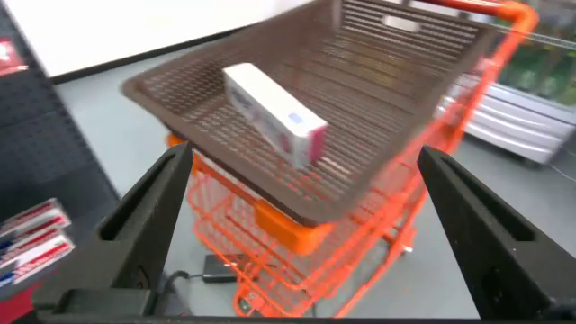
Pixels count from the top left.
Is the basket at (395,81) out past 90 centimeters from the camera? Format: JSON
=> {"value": false}
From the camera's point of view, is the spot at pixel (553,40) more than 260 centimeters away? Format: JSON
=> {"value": false}
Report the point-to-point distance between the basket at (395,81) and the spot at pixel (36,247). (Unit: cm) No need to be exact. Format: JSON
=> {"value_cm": 77}
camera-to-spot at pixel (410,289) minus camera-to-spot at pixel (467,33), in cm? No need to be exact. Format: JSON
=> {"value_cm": 44}
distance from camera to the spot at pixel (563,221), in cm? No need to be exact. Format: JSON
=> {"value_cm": 120}
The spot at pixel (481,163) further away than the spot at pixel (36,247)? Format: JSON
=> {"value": true}
